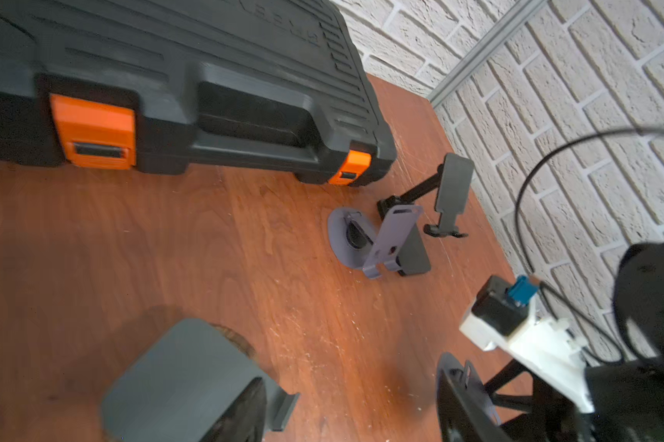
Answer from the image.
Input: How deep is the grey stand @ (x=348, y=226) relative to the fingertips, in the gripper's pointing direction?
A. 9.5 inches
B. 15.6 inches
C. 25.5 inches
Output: A. 9.5 inches
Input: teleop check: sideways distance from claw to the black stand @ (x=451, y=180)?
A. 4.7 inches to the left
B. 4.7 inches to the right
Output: B. 4.7 inches to the right
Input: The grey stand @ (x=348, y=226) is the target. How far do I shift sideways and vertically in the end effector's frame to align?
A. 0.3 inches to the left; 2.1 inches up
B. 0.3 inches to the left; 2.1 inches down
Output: B. 0.3 inches to the left; 2.1 inches down
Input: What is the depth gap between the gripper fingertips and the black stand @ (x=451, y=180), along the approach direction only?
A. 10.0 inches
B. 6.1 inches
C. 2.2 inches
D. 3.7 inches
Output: A. 10.0 inches
